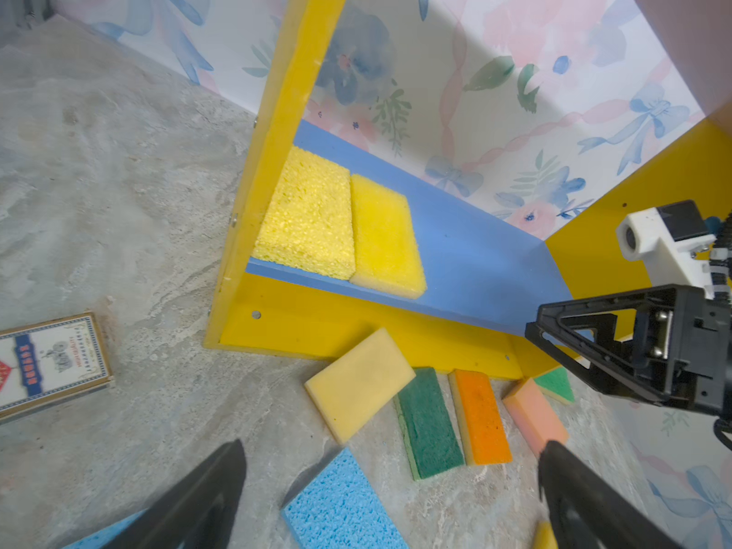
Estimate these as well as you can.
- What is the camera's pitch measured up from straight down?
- about 47 degrees
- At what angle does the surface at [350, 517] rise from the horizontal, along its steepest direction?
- about 1 degree
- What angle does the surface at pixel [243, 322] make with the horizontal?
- about 4 degrees
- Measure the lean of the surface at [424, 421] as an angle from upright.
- about 89 degrees
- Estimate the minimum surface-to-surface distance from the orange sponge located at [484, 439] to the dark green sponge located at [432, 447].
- about 0.026 metres
